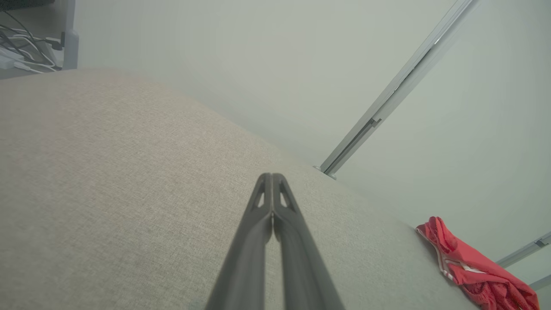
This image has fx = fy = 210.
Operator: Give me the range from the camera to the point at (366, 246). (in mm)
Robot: Its depth is about 318 mm.
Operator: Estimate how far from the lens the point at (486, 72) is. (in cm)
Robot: The depth is 60.7 cm.
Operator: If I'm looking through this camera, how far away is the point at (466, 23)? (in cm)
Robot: Roughly 55.6 cm.
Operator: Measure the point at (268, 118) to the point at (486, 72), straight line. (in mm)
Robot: 687 mm or so.
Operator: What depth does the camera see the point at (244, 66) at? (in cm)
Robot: Roughly 64.2 cm.
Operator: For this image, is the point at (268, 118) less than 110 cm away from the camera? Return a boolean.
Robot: True
